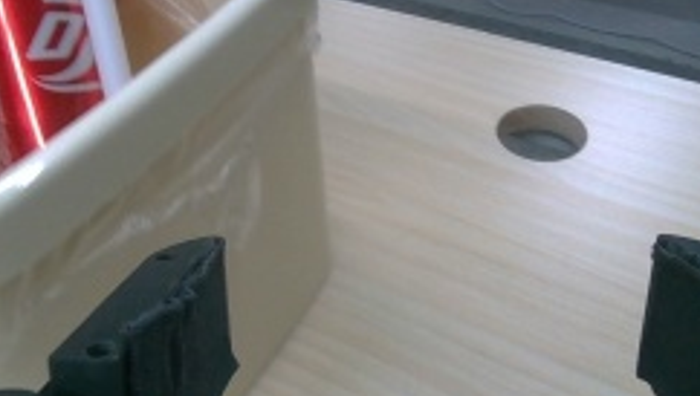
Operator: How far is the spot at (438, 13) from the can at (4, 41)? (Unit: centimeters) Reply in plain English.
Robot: Straight-line distance, the spot at (438, 13) to the can at (4, 41): 159.6 cm.
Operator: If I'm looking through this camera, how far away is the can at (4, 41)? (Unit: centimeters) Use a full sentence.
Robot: Looking through the camera, the can at (4, 41) is about 22.3 cm away.
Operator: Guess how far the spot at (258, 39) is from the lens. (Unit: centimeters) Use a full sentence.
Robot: The camera sees the spot at (258, 39) at a depth of 18.0 cm.
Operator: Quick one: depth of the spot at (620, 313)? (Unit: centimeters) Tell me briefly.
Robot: The camera depth at the spot at (620, 313) is 26.4 cm.
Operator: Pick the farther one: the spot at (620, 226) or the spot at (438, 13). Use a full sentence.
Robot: Looking at the spot at (620, 226) and the spot at (438, 13), the one further back is the spot at (438, 13).
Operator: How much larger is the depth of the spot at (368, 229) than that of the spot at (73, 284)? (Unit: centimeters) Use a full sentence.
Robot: From the camera, the spot at (368, 229) is more distant than the spot at (73, 284) by 16.2 cm.
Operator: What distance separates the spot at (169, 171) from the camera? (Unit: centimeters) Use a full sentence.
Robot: The camera is separated from the spot at (169, 171) by 16.3 cm.
